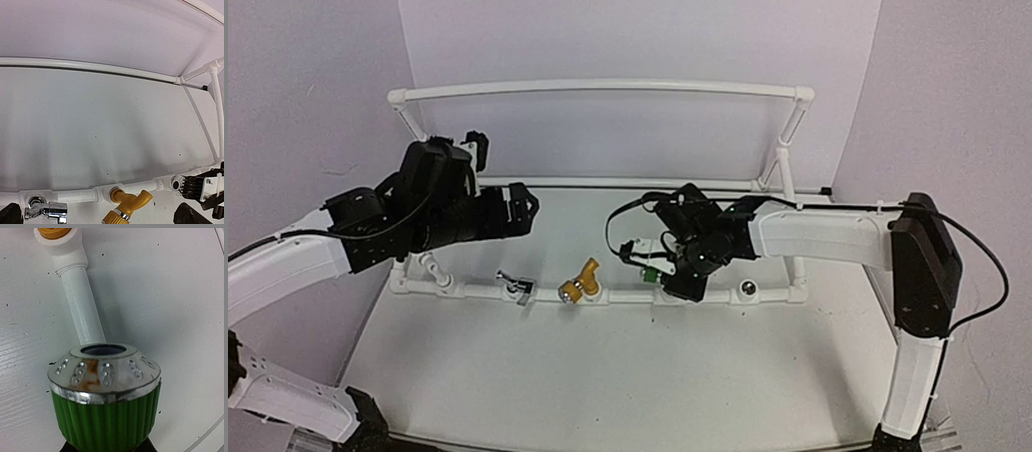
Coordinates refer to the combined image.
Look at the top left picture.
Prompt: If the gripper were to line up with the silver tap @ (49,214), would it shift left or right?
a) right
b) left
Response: b) left

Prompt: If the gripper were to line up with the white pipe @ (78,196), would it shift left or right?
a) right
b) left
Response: b) left

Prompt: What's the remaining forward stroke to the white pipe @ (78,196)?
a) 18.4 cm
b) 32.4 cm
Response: a) 18.4 cm

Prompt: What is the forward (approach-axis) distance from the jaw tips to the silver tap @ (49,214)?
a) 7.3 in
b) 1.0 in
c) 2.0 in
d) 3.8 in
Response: d) 3.8 in

